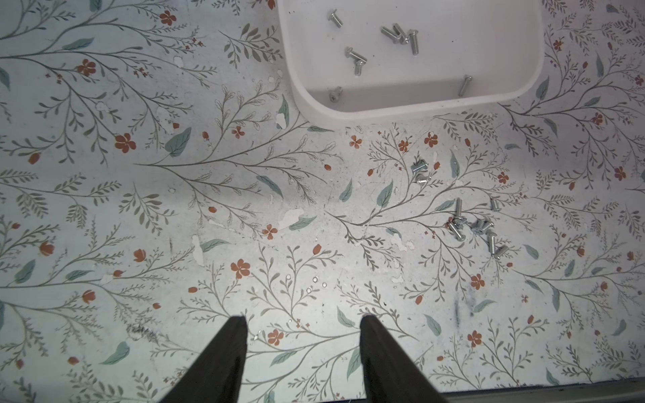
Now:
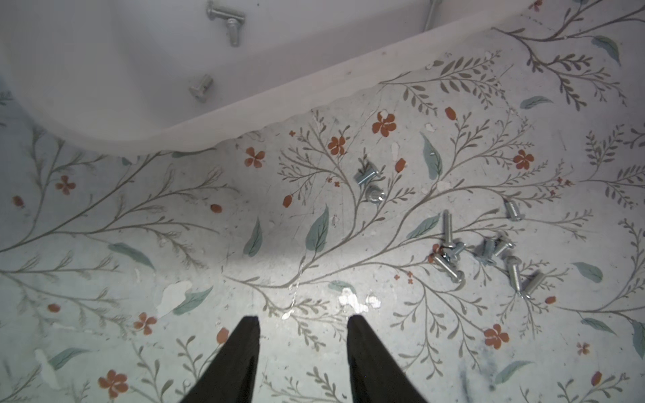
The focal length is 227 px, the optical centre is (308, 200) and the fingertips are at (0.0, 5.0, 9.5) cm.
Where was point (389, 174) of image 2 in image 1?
[430, 169]
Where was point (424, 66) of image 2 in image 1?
[457, 112]
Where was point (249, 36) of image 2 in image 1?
[365, 72]
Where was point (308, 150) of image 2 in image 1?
[387, 145]
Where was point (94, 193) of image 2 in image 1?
[255, 141]
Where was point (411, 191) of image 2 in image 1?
[440, 182]
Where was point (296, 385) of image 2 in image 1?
[356, 291]
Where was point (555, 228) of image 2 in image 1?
[516, 222]
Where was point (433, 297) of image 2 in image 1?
[445, 249]
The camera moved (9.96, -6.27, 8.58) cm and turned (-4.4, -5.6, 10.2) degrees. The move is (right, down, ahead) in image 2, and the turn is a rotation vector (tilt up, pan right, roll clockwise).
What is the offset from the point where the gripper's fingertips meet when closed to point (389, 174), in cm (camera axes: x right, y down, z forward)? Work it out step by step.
Same point in image 1: (430, 169)
Lens distortion: small
Without the rotation = (430, 169) rotated by (4.4, 5.6, -10.2) degrees = (453, 124)
Parallax in x = 453 - 389 = 64 px
Pixels from centre = 453 - 308 = 145 px
Depth = (focal length * move right - pixels from centre * move ahead) / parallax = (227 * 9.96 - 145 * 8.58) / 64 = (2260.92 - 1244.1) / 64 = 1016.82 / 64 = 15.9 cm
Right of the camera = (x - centre x) * depth / focal length = (389 - 308) * 15.9 / 227 = 5.7 cm
Down from the camera = (y - centre y) * depth / focal length = (174 - 200) * 15.9 / 227 = -1.8 cm
Offset = (right, down, depth) - fingertips = (5.7, -1.8, 15.9) - (0.0, 5.0, 9.5) = (5.7, -6.8, 6.4) cm
Would the fingertips close on that exact spot? no
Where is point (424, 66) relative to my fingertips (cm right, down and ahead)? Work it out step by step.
Same point in image 1: (457, 112)
Lens distortion: small
Without the rotation = (457, 112) rotated by (4.4, 5.6, -10.2) degrees = (476, 54)
Parallax in x = 476 - 424 = 52 px
Pixels from centre = 476 - 308 = 168 px
Depth = (focal length * move right - pixels from centre * move ahead) / parallax = (227 * 9.96 - 168 * 8.58) / 52 = (2260.92 - 1441.44) / 52 = 819.48 / 52 = 15.8 cm
Right of the camera: about 8.1 cm
Down from the camera: about -8.8 cm
Offset = (right, down, depth) - fingertips = (8.1, -8.8, 15.8) - (0.0, 5.0, 9.5) = (8.1, -13.8, 6.3) cm
Would the fingertips close on that exact spot? no
